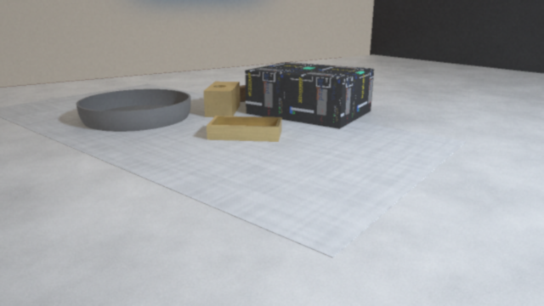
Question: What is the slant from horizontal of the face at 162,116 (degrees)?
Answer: 83

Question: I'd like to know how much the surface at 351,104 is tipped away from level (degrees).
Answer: 90

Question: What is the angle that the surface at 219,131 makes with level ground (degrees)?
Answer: 90

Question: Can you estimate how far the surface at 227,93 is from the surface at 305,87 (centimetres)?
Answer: 9

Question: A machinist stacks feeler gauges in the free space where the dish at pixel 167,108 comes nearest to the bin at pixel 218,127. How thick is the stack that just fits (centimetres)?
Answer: 5

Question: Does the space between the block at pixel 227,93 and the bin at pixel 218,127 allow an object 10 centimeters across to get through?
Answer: no

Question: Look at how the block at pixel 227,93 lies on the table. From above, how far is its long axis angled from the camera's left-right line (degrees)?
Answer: 86

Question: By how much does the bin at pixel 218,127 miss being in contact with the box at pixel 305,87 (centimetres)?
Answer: 4

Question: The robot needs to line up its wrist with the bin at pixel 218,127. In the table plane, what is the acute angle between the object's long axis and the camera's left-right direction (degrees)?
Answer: 6

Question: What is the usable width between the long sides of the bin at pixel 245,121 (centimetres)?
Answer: 3

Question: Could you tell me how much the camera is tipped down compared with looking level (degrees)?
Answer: 20

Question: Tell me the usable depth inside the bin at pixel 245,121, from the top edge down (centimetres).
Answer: 1

